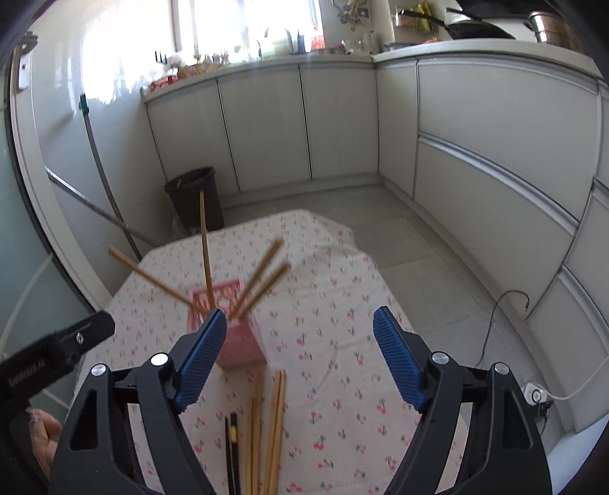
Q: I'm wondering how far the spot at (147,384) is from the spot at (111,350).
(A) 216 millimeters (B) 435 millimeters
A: B
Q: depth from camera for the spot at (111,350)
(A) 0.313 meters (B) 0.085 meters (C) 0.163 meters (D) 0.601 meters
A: A
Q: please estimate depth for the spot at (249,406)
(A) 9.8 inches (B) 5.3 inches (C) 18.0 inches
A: A
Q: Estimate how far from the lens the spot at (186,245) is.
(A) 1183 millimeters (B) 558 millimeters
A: B
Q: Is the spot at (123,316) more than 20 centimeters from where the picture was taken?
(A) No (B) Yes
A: B
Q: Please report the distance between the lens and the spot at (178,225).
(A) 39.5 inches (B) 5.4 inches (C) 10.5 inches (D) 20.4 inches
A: A
